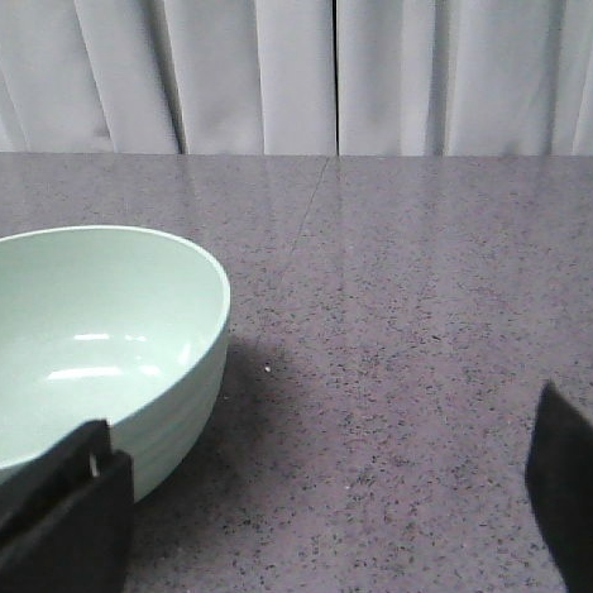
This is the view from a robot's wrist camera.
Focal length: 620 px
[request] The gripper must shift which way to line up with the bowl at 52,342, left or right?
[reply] Left
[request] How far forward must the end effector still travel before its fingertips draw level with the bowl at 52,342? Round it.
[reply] 25 cm
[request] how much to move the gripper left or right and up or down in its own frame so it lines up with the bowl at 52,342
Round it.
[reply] 17 cm to the left, then 10 cm down
